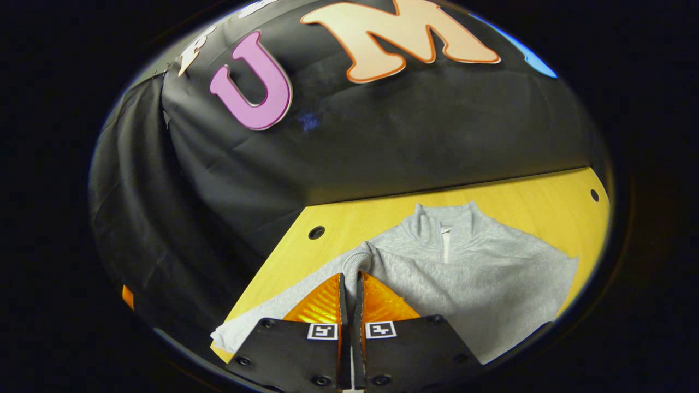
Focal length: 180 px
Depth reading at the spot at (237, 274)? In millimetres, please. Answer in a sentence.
The spot at (237, 274) lies at roughly 666 mm from the camera.

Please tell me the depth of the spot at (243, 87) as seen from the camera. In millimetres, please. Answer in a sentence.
Judging by eye, the spot at (243, 87) is 303 mm from the camera.

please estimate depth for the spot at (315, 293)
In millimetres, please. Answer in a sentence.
The camera sees the spot at (315, 293) at a depth of 101 mm.

